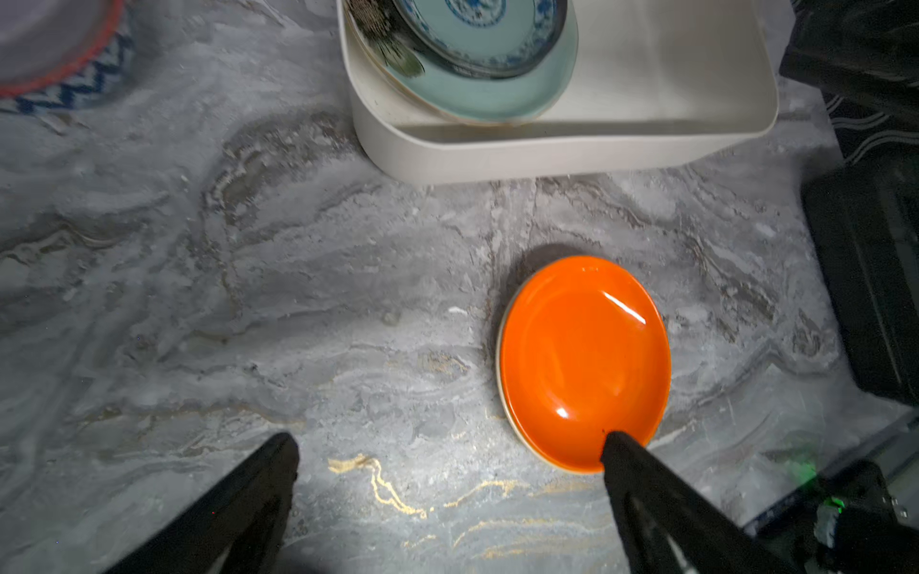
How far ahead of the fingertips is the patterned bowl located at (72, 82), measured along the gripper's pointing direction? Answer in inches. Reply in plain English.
Projected onto the approach axis, the distance from the fingertips to the patterned bowl located at (72, 82) comes to 5 in.
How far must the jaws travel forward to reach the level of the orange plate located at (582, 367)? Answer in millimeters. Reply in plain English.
Measured along the approach axis, the fingertips are short of the orange plate located at (582, 367) by 143 mm.
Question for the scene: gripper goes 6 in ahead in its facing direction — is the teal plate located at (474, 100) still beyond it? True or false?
True.
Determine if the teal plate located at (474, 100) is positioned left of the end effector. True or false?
False.
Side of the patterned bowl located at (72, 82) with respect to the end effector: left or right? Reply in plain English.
To line up with the patterned bowl located at (72, 82), the gripper must shift left.
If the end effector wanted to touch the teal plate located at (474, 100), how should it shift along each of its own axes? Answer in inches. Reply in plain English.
Measured from the fingertips in the gripper's own frame, the teal plate located at (474, 100) lies 1 in right, 3 in up and 9 in forward.
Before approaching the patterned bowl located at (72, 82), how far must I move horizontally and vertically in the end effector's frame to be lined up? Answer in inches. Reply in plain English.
The in-plane displacement from the gripper axis to the patterned bowl located at (72, 82) amounts to 7 in left and 4 in up.
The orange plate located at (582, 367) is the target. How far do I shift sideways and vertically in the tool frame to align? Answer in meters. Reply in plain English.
Aligning the claw with the orange plate located at (582, 367) in the end effector's frame takes 0.11 m right and 0.10 m down.
